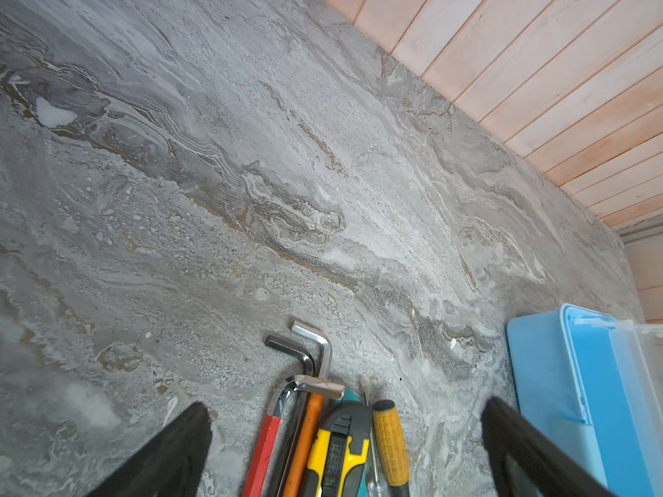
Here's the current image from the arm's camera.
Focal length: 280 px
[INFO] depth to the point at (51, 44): 0.22 m
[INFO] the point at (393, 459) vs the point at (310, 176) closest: the point at (393, 459)
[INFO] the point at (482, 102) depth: 0.50 m
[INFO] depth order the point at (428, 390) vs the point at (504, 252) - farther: the point at (504, 252)
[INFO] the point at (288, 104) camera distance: 0.30 m
